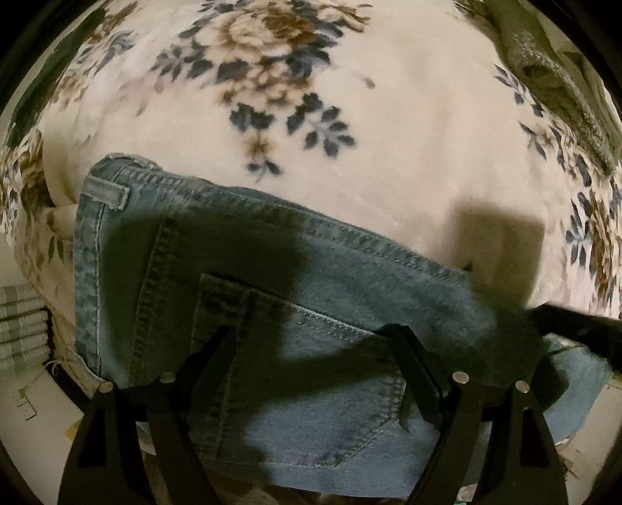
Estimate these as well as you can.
I'd like the distance from the camera to point (x=299, y=62). Report lengths in cm. Number only.
13.3
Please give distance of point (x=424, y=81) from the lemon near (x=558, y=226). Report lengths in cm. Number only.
No lemon visible
In this photo, does the back pocket near (x=311, y=369) lie less than 6.1 centimetres from the point the shot was taken from?
No
For this image, determine the depth of the jeans near (x=272, y=295). Report lengths in cm. Number only.
11.4
